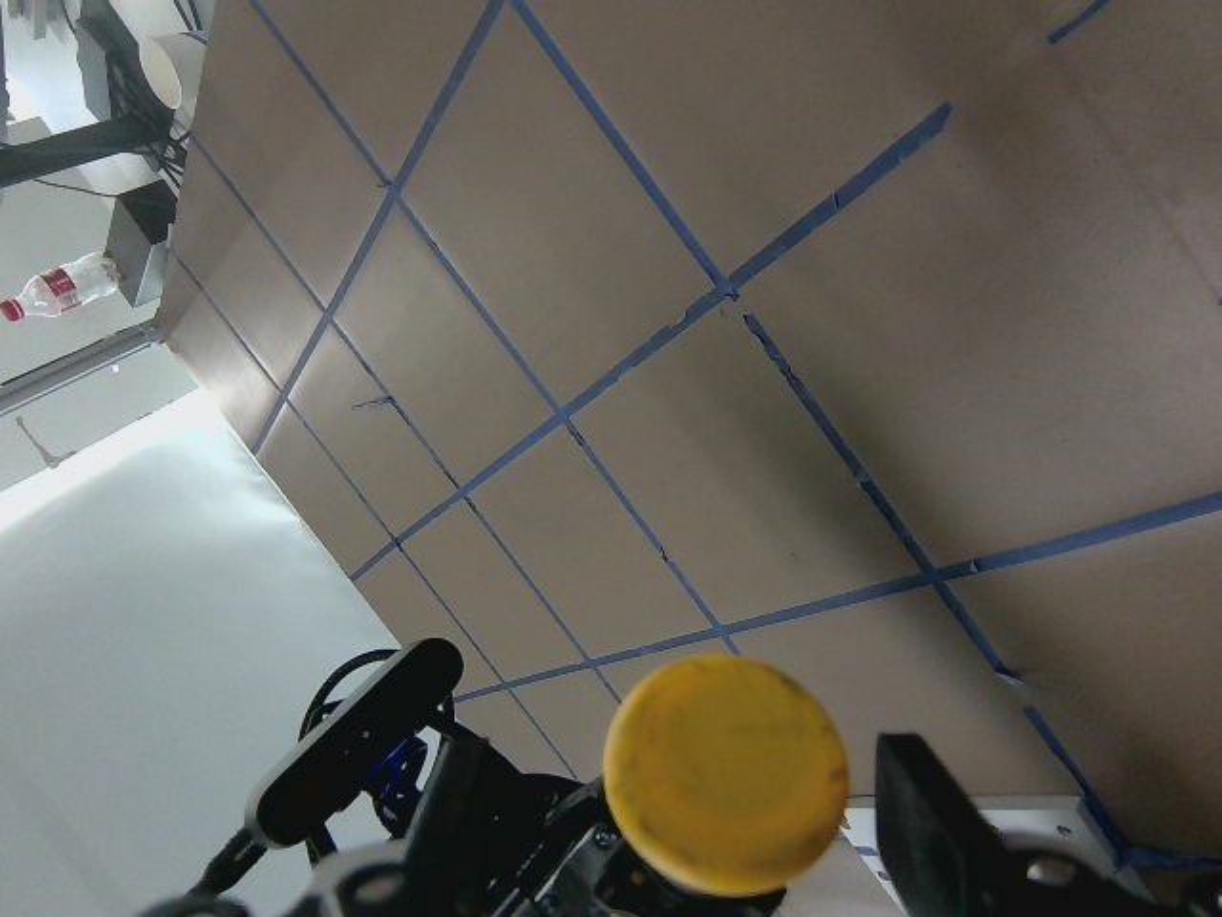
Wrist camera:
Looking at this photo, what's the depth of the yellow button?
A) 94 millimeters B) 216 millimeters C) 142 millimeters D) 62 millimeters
C) 142 millimeters
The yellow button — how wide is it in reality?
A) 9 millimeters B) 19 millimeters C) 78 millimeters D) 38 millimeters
D) 38 millimeters
